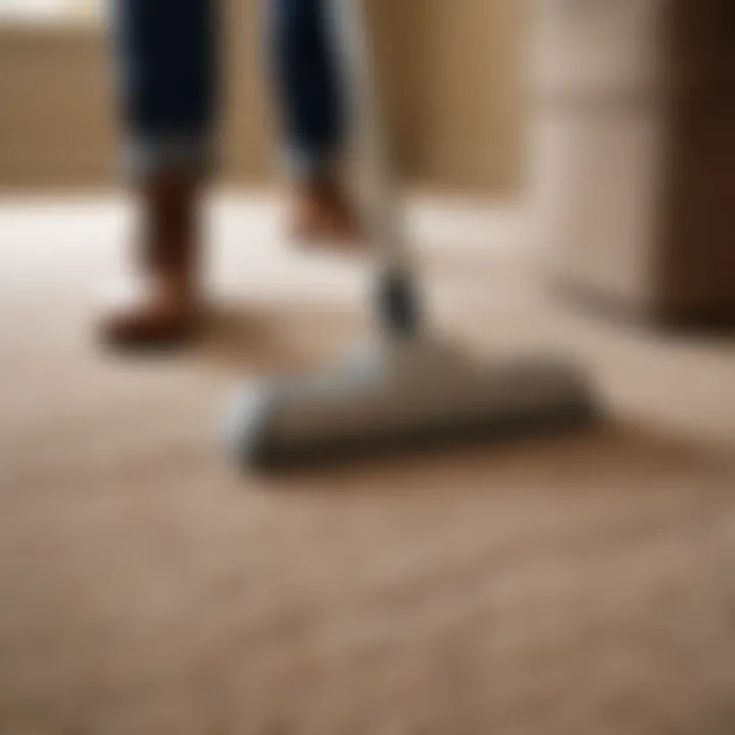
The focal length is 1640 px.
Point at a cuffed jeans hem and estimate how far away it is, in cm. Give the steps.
Pixel: (168, 155)
Edges: (124, 156), (214, 154)
Span in pixels = sqrt((214 - 124)^2 + (156 - 154)^2) = 90 px
True span ≈ 14.0 cm
Depth = focal length * true span / span in pixels = 1640 * 14.0 / 90 = 255.1 cm
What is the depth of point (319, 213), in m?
3.209
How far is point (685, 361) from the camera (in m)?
2.363
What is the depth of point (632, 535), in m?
1.827
